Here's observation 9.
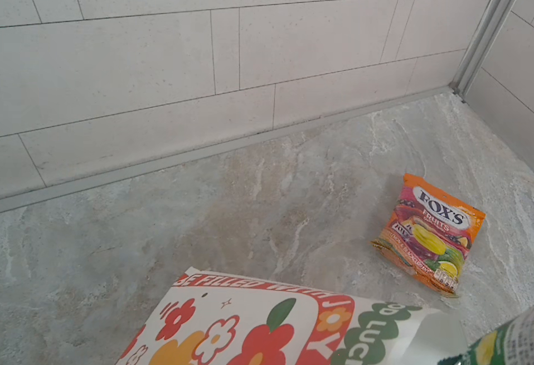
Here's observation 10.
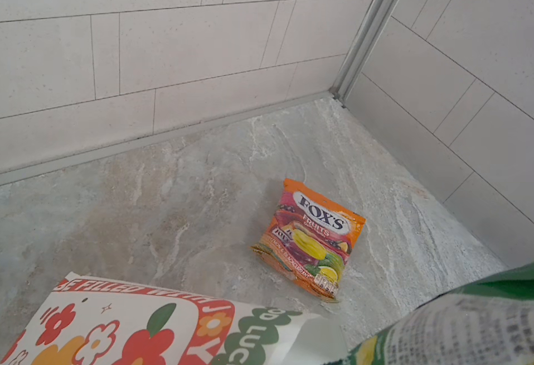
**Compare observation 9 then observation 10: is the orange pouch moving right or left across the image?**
Left.

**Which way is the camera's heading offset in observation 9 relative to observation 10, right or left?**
Left.

